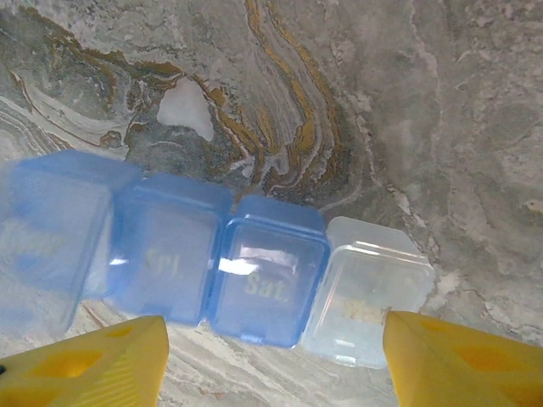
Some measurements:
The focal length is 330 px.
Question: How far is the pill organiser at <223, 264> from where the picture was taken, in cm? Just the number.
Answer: 8.8

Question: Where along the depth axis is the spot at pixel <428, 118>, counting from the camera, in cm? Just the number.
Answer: 9.5

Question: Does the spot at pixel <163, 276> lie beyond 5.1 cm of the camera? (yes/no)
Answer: Yes

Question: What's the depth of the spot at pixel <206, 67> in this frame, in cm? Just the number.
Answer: 10.6

